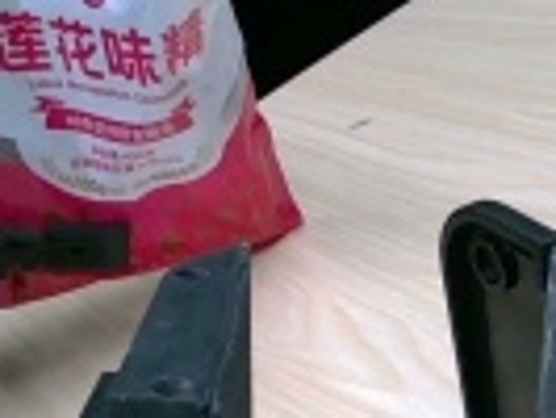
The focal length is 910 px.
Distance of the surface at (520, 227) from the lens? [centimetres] approx. 11.8 centimetres
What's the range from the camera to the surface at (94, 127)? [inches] approx. 15.6 inches
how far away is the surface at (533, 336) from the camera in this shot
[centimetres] approx. 13.5 centimetres
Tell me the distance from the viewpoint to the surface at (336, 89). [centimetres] approx. 60.7 centimetres
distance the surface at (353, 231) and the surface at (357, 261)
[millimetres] approx. 26 millimetres
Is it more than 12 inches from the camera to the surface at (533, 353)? nope
